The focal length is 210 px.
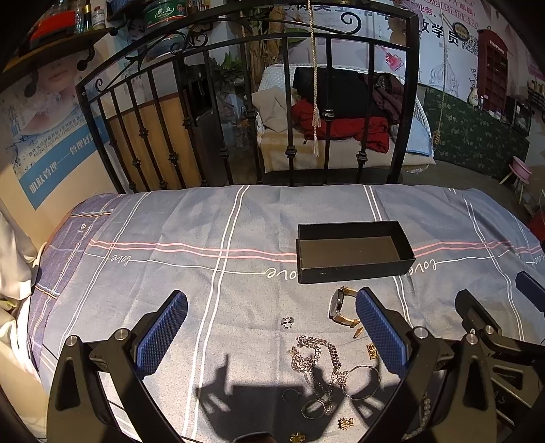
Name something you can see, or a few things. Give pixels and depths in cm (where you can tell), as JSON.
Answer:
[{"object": "tan strap", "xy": [344, 320], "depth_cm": 27.1}, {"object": "white pillow", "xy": [13, 272]}, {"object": "black iron bed rail", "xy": [290, 112], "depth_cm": 52.9}, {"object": "silver bangle", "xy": [362, 381]}, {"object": "blue checked bedsheet", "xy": [204, 238], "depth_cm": 40.2}, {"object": "silver chain", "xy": [318, 361]}]

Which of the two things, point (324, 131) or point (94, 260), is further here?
point (324, 131)

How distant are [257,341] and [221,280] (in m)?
0.122

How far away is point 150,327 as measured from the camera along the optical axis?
0.072m

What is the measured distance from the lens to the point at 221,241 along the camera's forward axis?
1.292ft

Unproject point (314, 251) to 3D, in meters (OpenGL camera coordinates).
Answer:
(0.077, -0.039, -0.371)

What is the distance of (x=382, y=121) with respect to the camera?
99.2 cm

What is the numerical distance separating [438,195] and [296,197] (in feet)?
1.286

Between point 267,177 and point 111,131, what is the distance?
961 mm

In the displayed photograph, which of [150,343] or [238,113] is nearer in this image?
[150,343]

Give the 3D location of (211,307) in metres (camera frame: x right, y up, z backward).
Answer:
(-0.094, -0.120, -0.302)

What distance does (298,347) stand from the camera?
252 mm

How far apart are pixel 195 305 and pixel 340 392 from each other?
25.1 cm

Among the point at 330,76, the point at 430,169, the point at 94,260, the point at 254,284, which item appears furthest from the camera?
the point at 430,169

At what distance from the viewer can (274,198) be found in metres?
0.468

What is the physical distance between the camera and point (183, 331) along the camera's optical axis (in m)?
0.269

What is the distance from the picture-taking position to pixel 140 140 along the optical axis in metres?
0.678

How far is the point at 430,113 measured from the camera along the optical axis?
1297 mm
